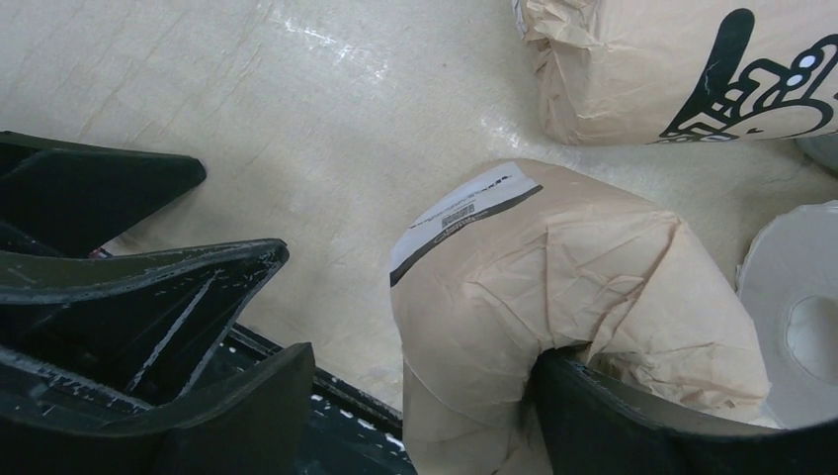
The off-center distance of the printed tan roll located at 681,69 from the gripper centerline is 8.0 centimetres to the right.
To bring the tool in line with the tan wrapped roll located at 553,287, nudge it right.
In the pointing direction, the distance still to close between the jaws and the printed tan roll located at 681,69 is 4.4 centimetres.
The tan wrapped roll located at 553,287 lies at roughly 10.5 centimetres from the camera.
